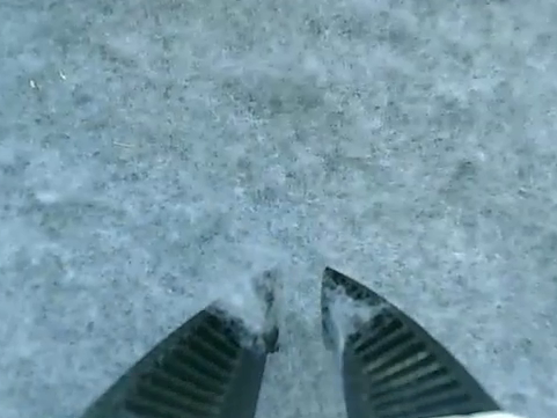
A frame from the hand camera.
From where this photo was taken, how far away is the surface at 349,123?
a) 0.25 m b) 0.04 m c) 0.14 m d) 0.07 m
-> c
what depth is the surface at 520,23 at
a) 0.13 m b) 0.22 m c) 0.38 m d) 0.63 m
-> a
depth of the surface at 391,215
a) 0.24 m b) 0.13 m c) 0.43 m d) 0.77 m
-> b
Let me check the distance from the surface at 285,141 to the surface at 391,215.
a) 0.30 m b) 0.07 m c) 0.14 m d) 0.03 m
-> d
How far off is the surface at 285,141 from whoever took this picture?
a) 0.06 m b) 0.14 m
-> b
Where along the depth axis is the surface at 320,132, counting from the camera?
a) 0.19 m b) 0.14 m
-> b
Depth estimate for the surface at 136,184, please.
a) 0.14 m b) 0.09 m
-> a
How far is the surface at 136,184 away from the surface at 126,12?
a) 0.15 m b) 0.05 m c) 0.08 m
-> b
